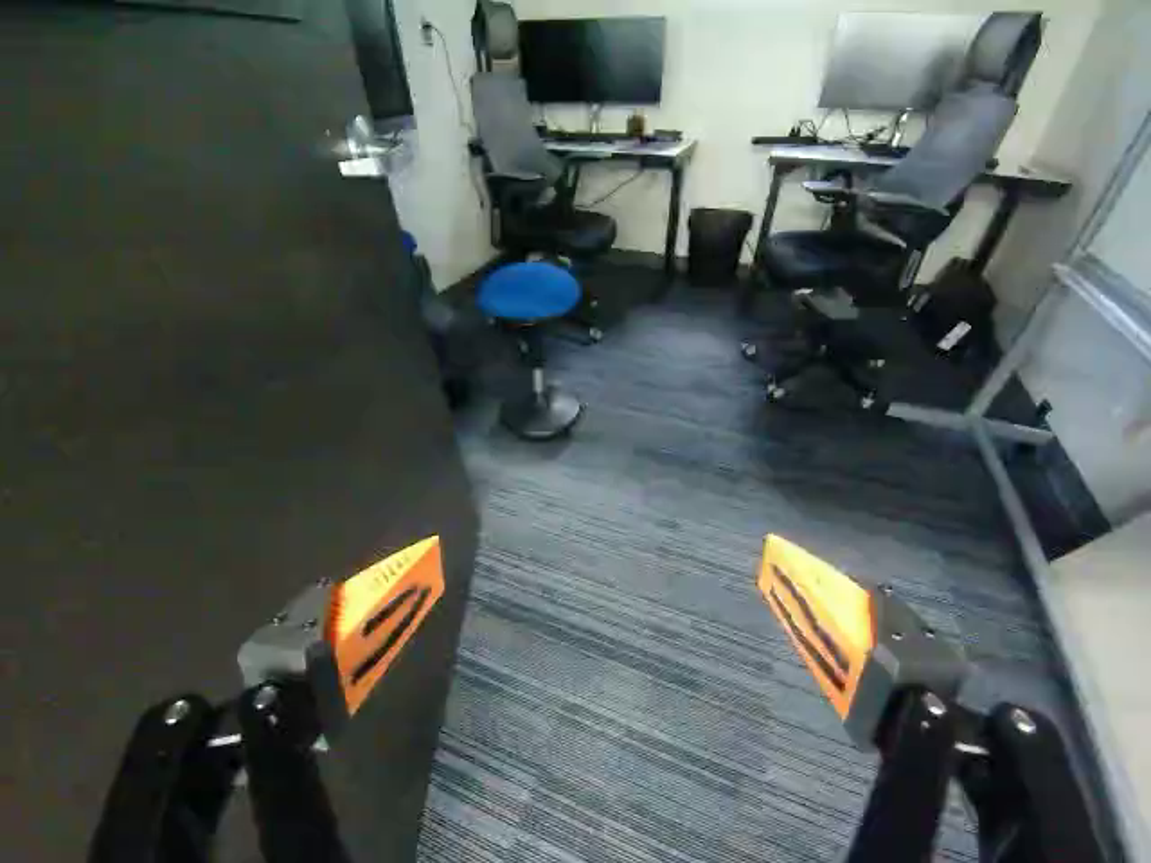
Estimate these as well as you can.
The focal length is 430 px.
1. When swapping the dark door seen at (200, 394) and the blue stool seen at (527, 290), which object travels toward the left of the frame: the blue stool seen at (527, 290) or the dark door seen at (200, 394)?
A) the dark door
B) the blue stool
B) the blue stool
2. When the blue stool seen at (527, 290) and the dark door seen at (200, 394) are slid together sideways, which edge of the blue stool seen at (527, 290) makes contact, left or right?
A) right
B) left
B) left
